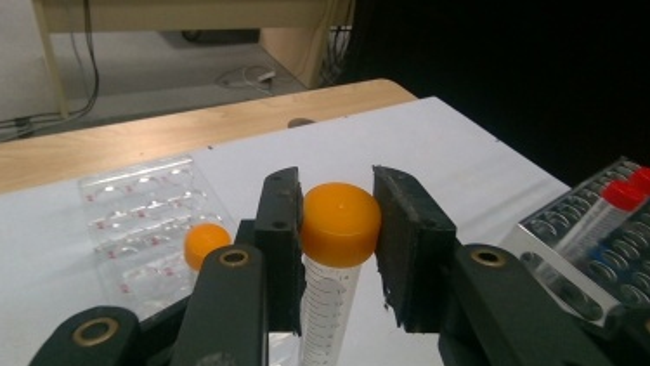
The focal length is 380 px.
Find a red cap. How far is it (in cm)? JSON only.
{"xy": [623, 195], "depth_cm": 24.9}
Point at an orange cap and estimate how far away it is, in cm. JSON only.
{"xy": [340, 228], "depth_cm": 9.3}
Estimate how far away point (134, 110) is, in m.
1.587
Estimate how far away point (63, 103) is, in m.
1.448
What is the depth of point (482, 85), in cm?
109.3
